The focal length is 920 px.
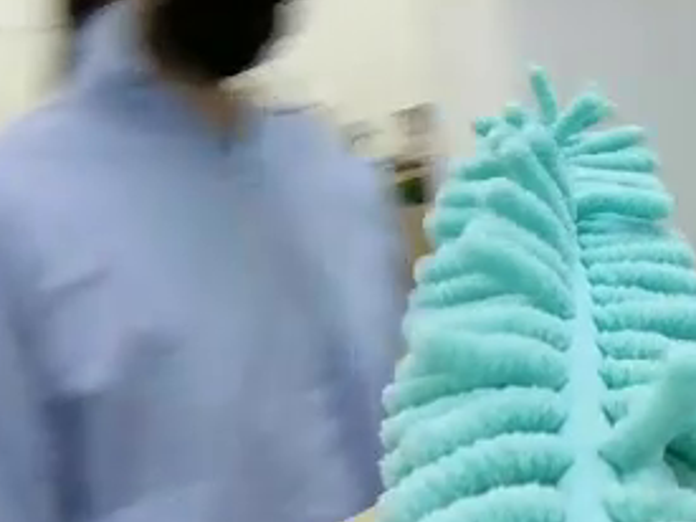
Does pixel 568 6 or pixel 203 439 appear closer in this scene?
pixel 203 439

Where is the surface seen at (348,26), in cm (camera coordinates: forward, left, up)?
(267.7, 1.2, 69.4)

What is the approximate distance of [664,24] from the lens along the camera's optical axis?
2595 millimetres

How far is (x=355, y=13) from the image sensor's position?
264.6cm

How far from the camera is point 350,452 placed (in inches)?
28.12

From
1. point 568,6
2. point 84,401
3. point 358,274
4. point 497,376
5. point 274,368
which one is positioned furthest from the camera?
point 568,6

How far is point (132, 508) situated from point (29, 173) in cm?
24.0

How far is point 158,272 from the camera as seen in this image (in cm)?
62.6

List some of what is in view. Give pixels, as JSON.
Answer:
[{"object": "teal chenille duster", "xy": [580, 492]}]

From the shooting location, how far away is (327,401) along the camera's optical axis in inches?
27.73

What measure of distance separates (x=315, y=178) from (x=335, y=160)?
1.70 inches

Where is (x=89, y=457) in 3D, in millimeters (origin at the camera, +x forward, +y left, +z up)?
(613, 182, -134)

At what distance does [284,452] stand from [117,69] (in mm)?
304

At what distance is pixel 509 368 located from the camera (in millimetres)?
118

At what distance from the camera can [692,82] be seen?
106.36 inches

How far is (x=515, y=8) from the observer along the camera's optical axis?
6.936 feet

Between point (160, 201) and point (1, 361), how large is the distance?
0.518 ft

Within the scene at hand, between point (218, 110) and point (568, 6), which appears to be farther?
point (568, 6)
